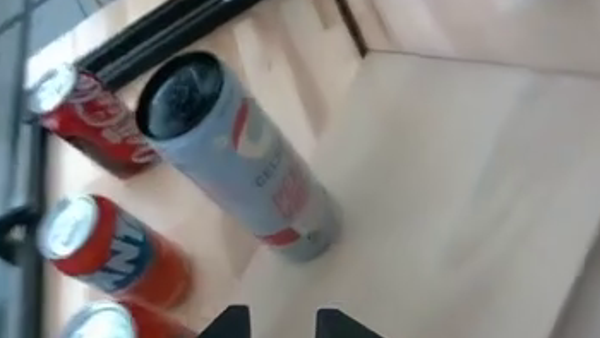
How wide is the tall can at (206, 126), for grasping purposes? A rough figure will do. approximately 2 in
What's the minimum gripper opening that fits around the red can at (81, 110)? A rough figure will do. approximately 2 in
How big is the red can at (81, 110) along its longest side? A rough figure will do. approximately 5 in
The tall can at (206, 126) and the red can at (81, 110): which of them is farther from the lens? the red can
